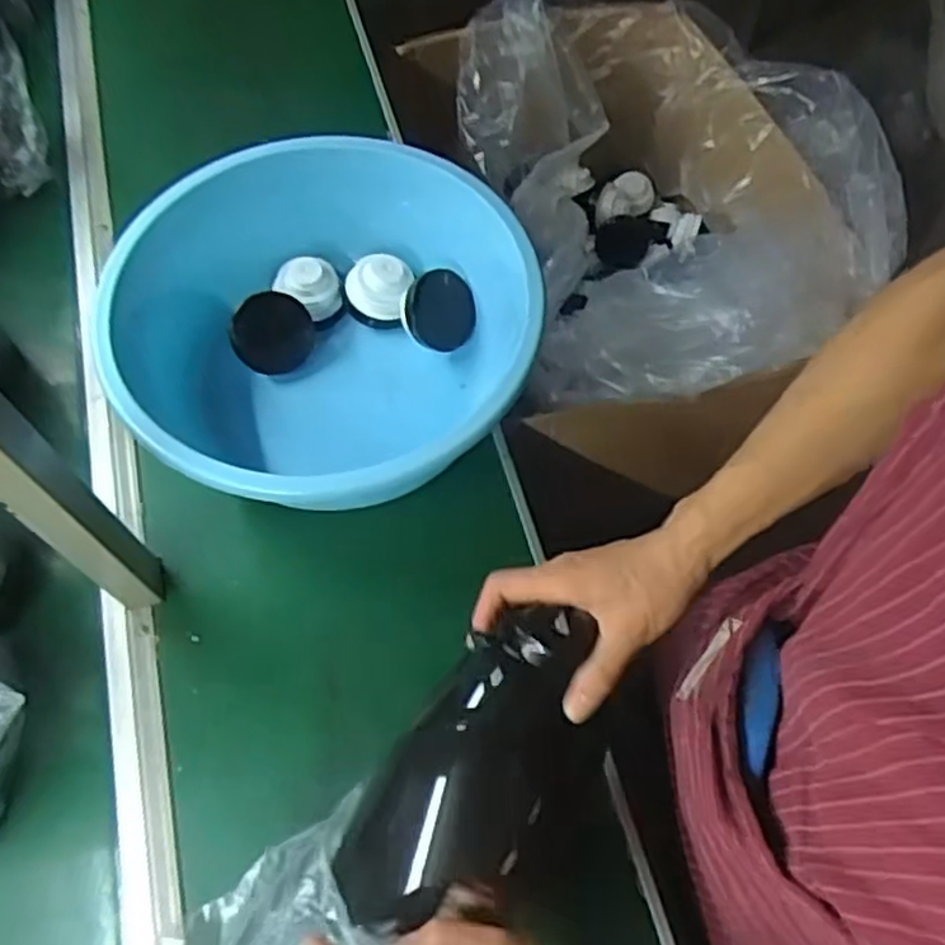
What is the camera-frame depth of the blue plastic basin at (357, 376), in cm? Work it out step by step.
Edge pixels: (95, 324), (543, 324)
Actual span parallel to the image plane ≈ 40.6 cm
Apparent span = 543 − 95 = 448 px
Focal length ≈ 820 px
Depth = focal length × actual span ÷ apparent span = 820 × 40.6 ÷ 448 = 74.3 cm
